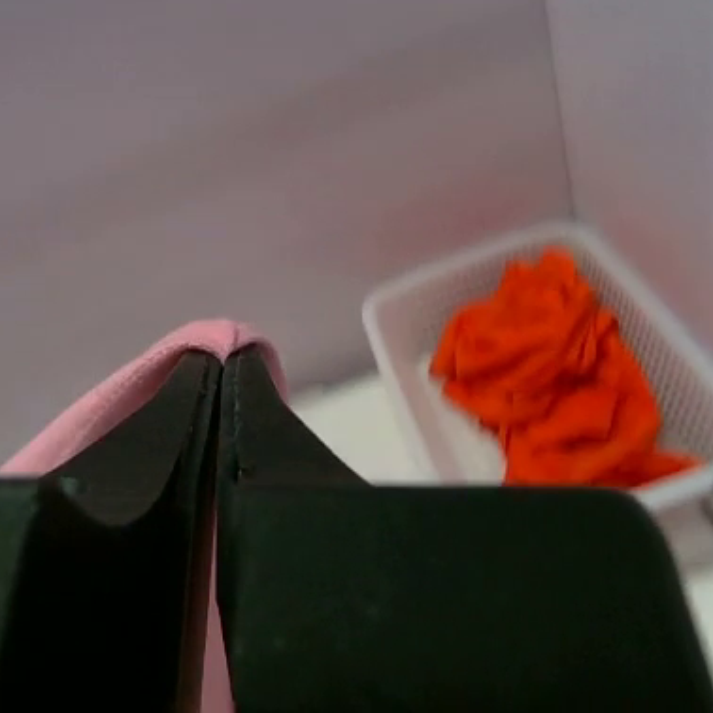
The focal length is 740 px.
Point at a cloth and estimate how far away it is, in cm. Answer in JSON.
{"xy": [534, 359], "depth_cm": 73.9}
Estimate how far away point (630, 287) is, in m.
0.719
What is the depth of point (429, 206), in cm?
79.9
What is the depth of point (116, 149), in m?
0.704
